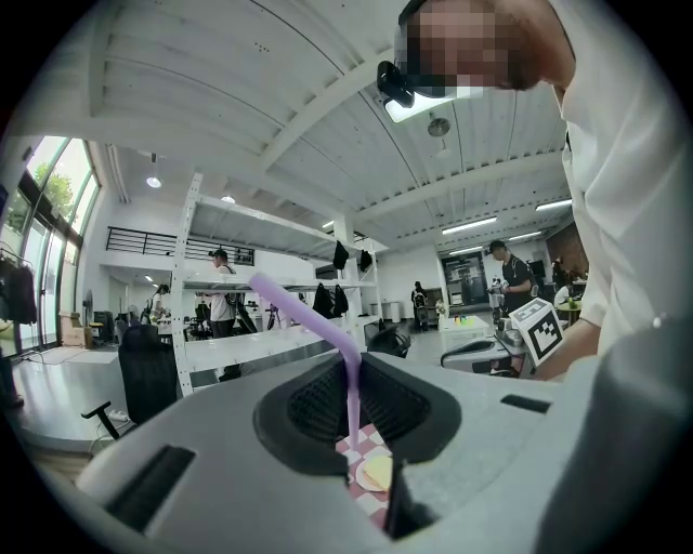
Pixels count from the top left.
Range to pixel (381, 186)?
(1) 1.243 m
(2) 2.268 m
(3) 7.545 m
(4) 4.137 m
2
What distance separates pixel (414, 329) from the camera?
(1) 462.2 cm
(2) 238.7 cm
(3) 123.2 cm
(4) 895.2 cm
1
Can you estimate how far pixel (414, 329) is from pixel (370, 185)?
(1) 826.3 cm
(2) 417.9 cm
2
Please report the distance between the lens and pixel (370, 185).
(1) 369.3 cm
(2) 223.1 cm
2
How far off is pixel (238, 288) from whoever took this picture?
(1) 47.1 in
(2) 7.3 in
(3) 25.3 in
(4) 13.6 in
1
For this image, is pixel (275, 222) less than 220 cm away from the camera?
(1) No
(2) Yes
2
